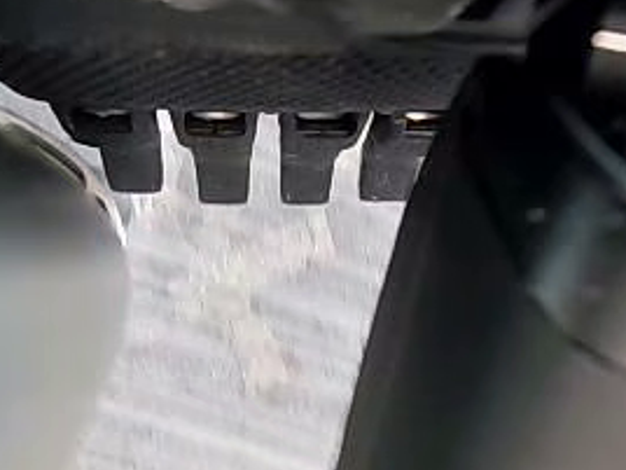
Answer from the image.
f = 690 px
[INFO] the spot at pixel (188, 232) camera depth: 59.3 cm
[INFO] true distance the spot at pixel (160, 71) to the spot at pixel (281, 80): 1.4 cm
[INFO] estimated 3D distance, the spot at pixel (487, 314) to the spot at pixel (188, 232): 55.5 cm
